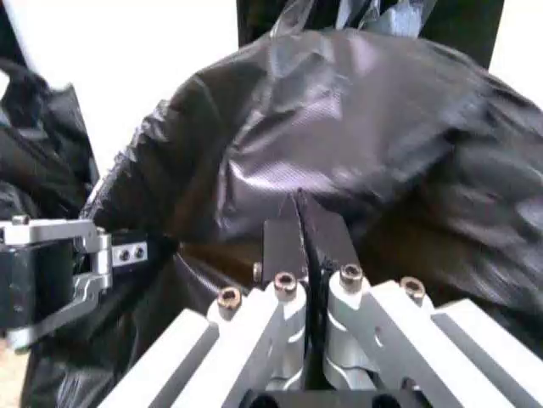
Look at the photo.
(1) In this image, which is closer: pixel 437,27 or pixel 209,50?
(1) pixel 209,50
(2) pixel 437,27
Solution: (2) pixel 437,27
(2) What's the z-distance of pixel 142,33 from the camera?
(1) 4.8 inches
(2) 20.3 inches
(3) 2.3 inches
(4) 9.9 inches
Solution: (2) 20.3 inches
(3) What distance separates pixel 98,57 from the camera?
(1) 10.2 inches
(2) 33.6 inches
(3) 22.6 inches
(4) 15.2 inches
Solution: (3) 22.6 inches
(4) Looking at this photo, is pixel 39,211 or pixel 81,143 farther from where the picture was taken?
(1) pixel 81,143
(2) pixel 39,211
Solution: (1) pixel 81,143
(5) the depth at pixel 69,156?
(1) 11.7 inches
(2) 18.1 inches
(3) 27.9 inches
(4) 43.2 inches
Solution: (3) 27.9 inches
